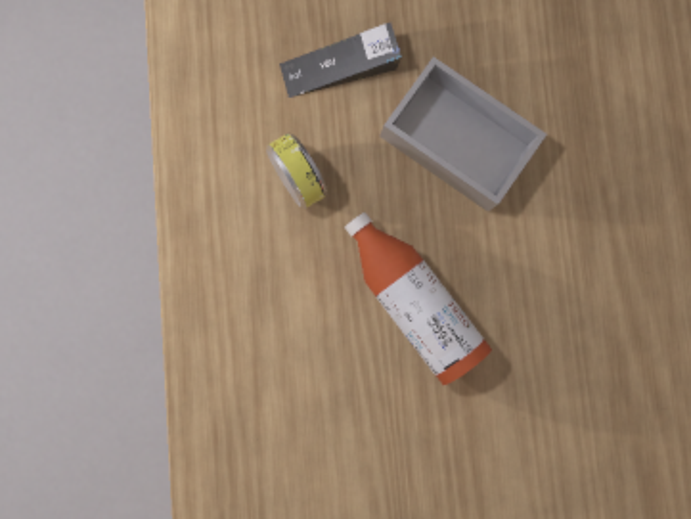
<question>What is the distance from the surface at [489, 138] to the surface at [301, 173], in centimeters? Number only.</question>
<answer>25</answer>
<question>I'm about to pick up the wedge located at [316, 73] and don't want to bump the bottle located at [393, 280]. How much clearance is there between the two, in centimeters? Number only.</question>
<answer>16</answer>
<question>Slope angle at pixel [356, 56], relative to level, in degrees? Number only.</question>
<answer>19</answer>
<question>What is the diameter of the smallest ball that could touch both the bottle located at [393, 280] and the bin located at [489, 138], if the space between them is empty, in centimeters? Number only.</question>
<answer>9</answer>
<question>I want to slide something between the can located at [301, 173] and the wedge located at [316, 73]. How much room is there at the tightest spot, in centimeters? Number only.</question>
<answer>6</answer>
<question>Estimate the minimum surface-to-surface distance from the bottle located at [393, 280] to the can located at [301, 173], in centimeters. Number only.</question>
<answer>4</answer>
